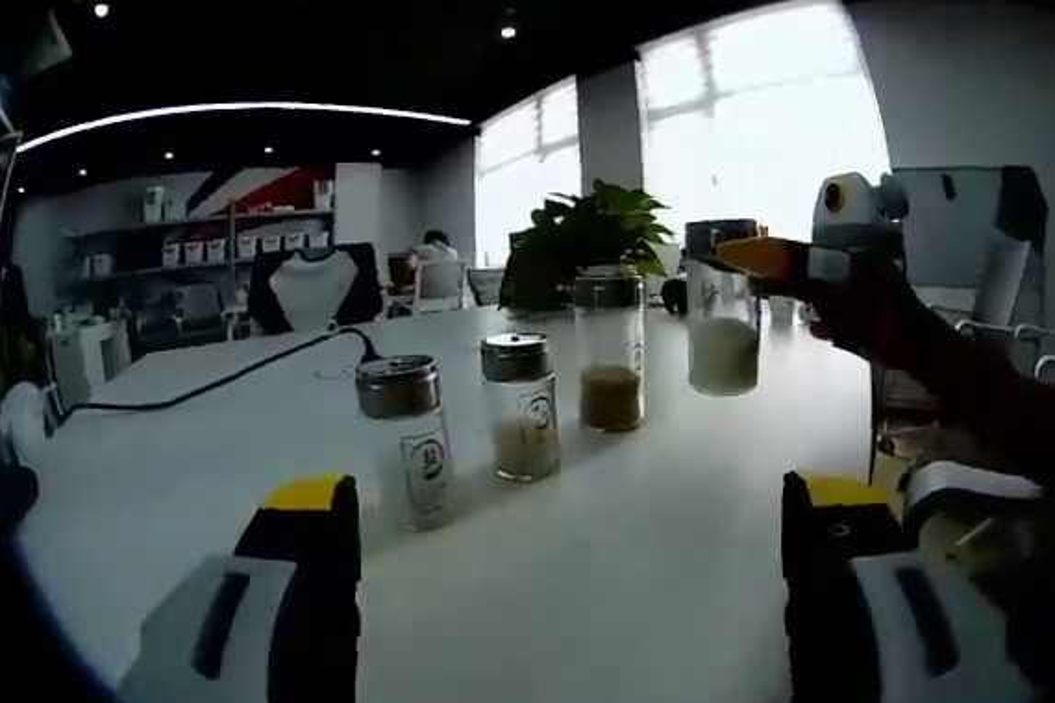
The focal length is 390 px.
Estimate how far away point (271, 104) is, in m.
2.338
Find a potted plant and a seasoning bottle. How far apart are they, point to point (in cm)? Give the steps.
Potted plant: pixel (608, 228), depth ≈ 97.9 cm
Seasoning bottle: pixel (517, 365), depth ≈ 22.3 cm
Gap across the image ≈ 26.7 cm
Depth gap = 97.9 - 22.3 = 75.6 cm
Distance = √(gap across the image² + depth gap²) = √(26.7² + 75.6²) = 80.2 cm
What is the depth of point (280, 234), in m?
3.653
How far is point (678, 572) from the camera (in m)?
0.137
